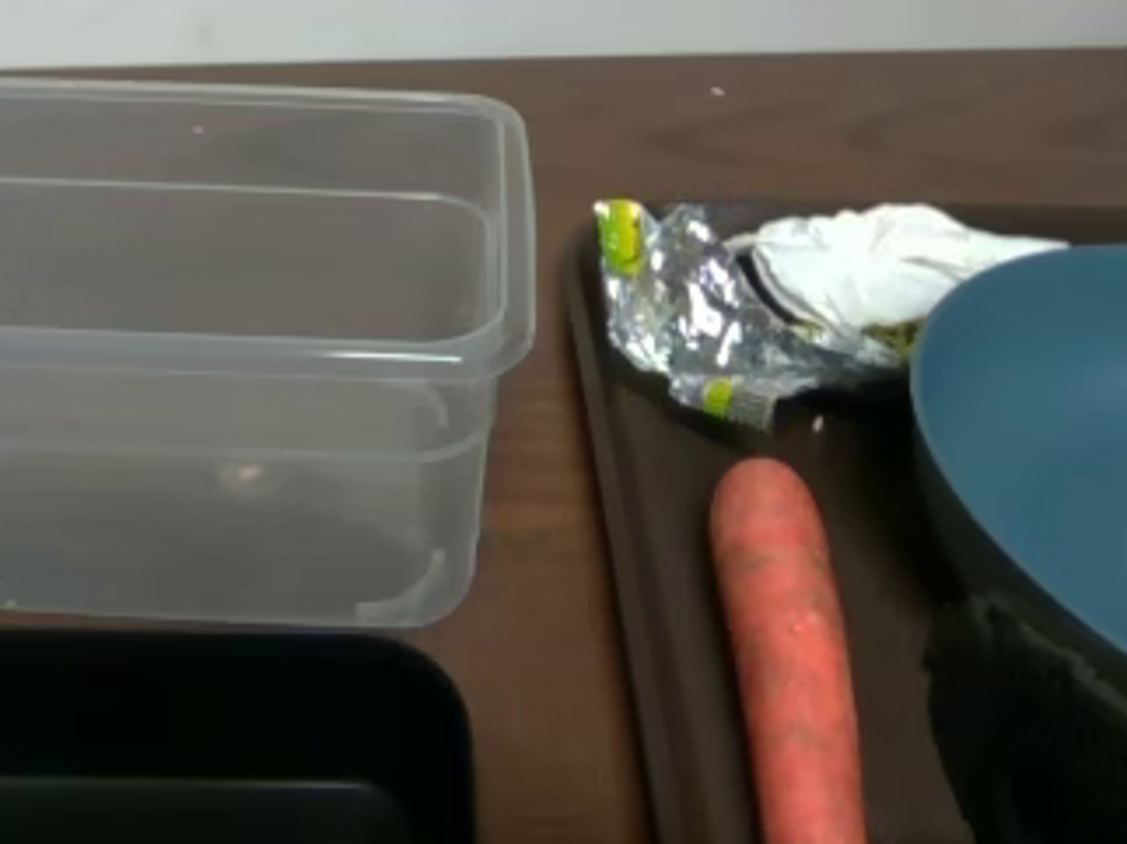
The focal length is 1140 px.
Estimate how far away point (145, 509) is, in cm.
27.7
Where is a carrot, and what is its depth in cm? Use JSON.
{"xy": [764, 527], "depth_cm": 29.1}
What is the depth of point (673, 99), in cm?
57.6
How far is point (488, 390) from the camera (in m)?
0.250
